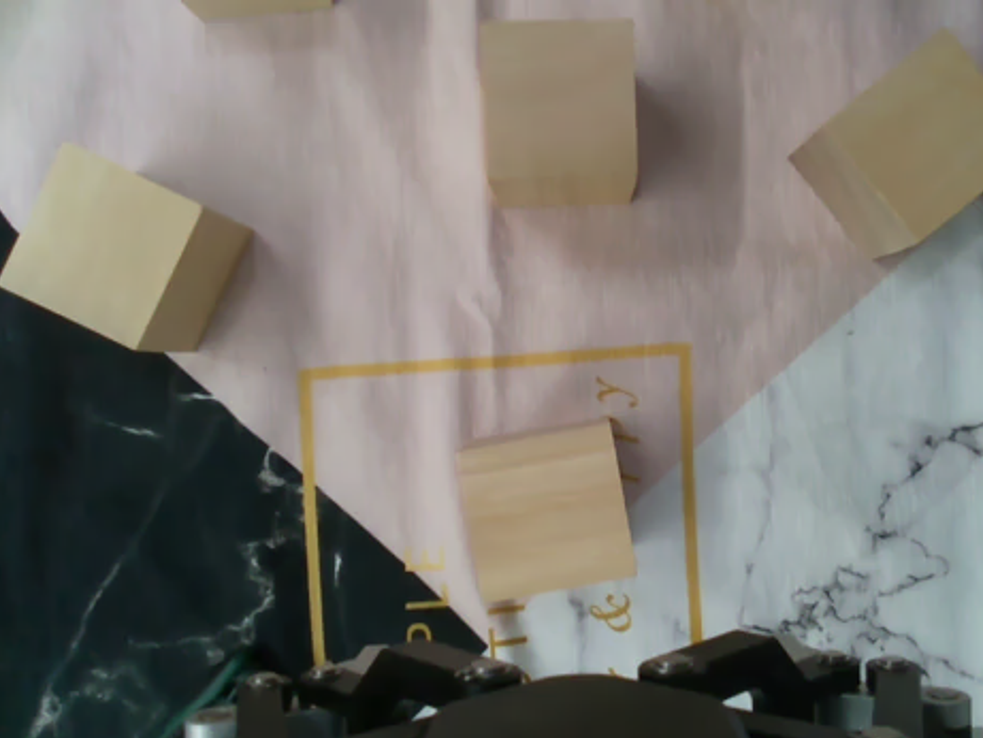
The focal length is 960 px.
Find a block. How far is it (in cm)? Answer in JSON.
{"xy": [124, 257], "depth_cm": 36.4}
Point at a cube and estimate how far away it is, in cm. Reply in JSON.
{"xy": [559, 97], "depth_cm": 36.5}
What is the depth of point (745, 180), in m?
0.42
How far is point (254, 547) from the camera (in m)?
0.42
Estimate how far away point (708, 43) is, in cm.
42.5
